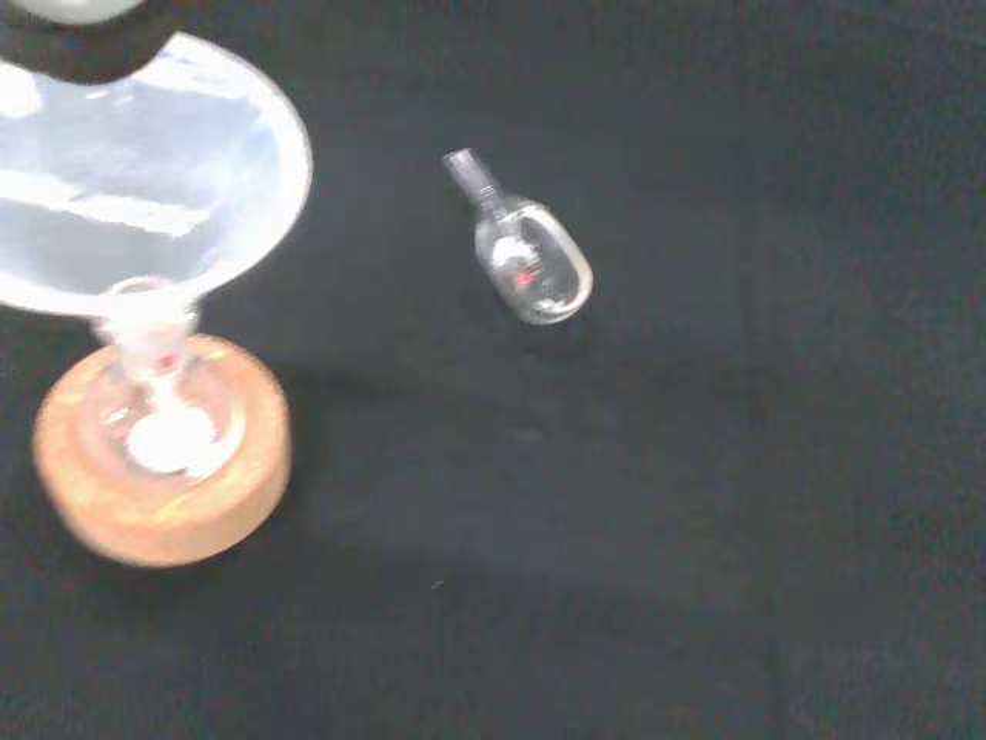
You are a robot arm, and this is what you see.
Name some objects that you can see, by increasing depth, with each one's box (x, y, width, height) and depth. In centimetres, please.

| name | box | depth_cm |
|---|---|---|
| clear glass flask | [77, 278, 168, 212] | 30.8 |
| round wooden stand | [34, 335, 256, 232] | 31.2 |
| clear glass flask | [444, 150, 149, 175] | 42.2 |

